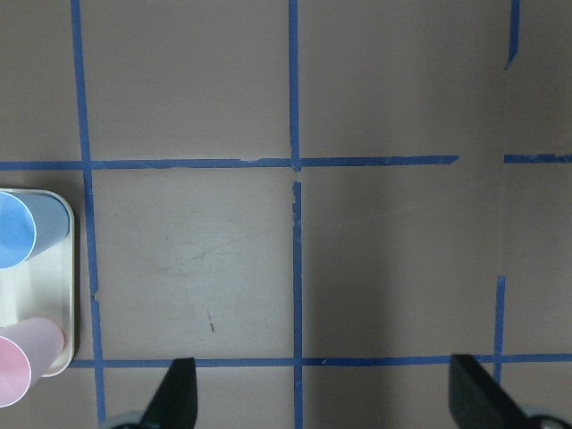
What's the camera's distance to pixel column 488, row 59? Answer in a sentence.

By my estimate, pixel column 488, row 59 is 45.6 centimetres from the camera.

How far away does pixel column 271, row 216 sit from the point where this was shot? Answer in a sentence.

From where the picture was taken, pixel column 271, row 216 is about 48.1 centimetres away.

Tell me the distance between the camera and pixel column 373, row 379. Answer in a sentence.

Pixel column 373, row 379 is at a depth of 50.9 centimetres.

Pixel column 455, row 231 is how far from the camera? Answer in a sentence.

Pixel column 455, row 231 lies at roughly 48.5 centimetres from the camera.

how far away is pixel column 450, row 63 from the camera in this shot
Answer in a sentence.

The depth at pixel column 450, row 63 is 45.7 centimetres.

